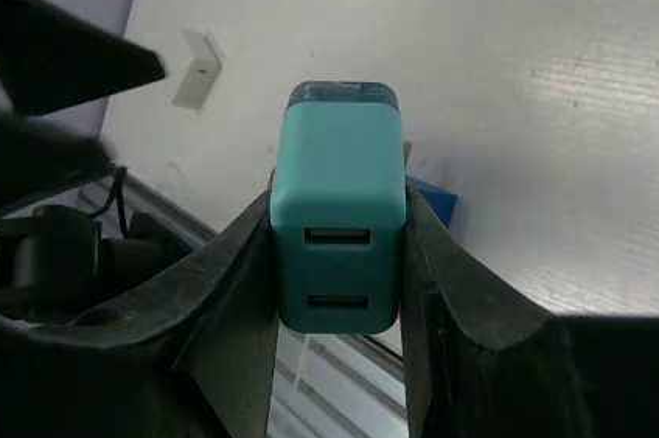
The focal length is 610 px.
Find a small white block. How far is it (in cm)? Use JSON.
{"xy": [204, 66], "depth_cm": 56.7}
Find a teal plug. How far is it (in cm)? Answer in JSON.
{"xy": [339, 190], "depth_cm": 11.6}
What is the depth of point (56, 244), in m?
0.463
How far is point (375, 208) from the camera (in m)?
0.116
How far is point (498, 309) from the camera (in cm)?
7.6
